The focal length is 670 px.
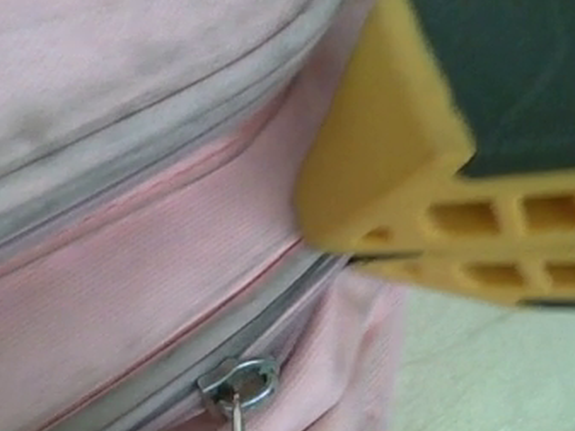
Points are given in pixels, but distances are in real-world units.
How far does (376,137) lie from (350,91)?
0.01 metres

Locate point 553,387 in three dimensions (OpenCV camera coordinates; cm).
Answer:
(9.1, 6.0, 23.2)

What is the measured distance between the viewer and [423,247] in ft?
0.35

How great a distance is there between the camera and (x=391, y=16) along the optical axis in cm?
10.1

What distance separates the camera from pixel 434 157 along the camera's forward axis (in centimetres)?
8.7

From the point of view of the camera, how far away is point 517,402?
0.727 ft

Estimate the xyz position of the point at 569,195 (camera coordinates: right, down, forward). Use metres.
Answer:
(0.039, -0.003, 0.097)

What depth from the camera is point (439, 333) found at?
217mm

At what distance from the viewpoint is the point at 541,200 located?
0.10 metres

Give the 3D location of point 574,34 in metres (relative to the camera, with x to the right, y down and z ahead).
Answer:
(0.034, -0.022, 0.085)

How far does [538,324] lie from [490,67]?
17.2cm

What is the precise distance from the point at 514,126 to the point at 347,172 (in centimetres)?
3.2

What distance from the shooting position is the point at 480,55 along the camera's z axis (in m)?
0.09

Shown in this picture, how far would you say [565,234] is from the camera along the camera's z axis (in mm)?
96

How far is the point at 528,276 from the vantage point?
111 mm

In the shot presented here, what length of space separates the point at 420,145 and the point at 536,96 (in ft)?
0.05
